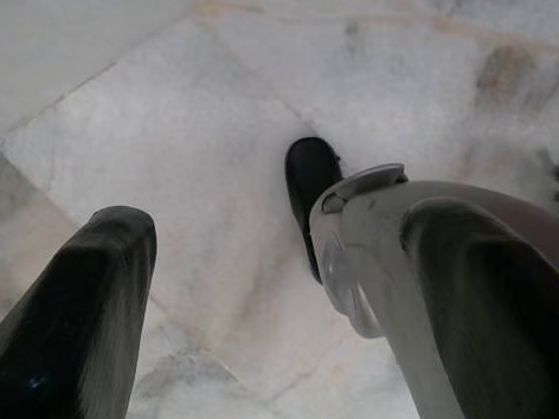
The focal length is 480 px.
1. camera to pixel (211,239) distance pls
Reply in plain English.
Pixel (211,239) is at a depth of 63.1 cm.
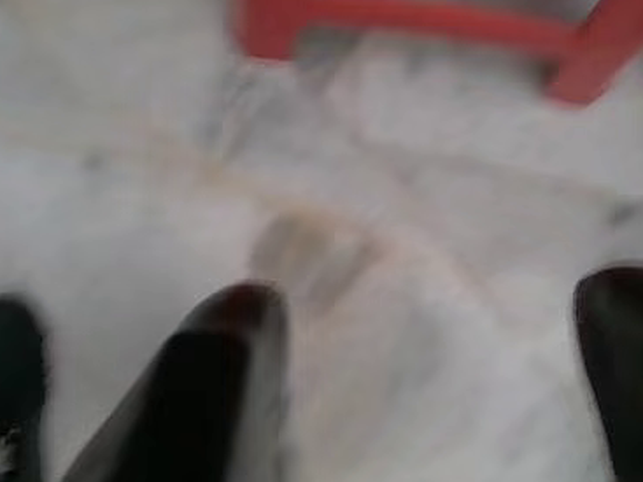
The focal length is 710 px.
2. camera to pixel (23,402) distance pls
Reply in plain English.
Pixel (23,402) is at a depth of 60.0 cm.
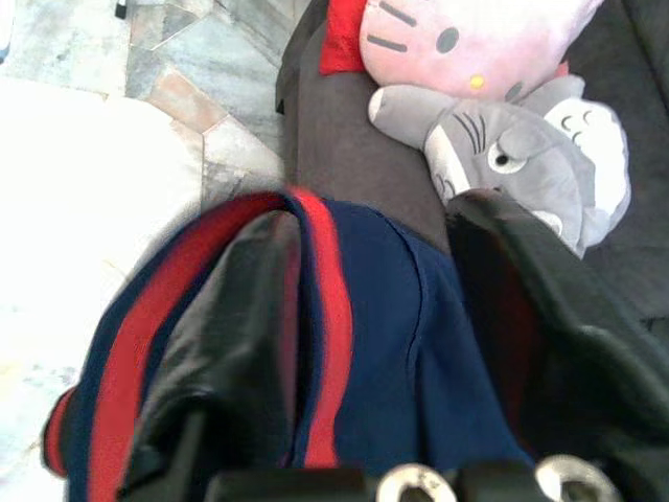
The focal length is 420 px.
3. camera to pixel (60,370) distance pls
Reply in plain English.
Pixel (60,370) is at a depth of 75.4 cm.
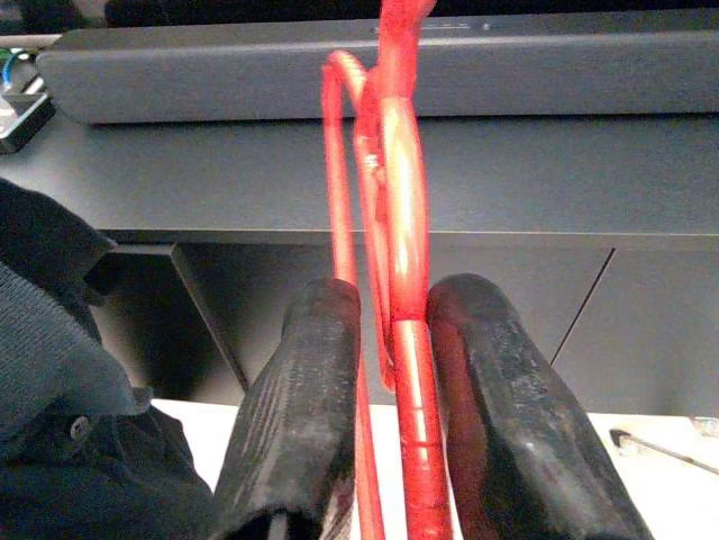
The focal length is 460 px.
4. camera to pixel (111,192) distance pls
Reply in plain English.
Pixel (111,192) is at a depth of 41.9 cm.
